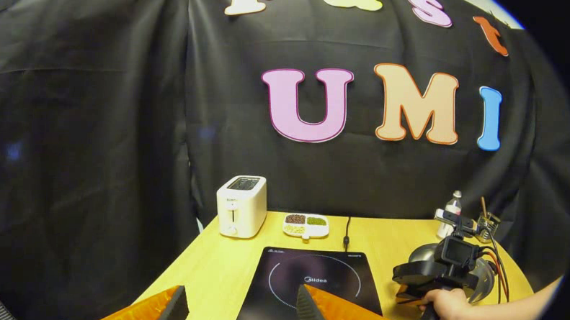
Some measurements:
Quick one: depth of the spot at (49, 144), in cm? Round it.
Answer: 31 cm
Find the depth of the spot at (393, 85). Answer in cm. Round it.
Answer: 72 cm
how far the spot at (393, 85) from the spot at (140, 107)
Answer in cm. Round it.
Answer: 83 cm
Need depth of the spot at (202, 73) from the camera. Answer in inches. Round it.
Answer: 32 in
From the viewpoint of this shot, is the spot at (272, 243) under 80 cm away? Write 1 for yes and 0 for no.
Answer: 1
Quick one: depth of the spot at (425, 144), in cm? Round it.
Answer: 76 cm
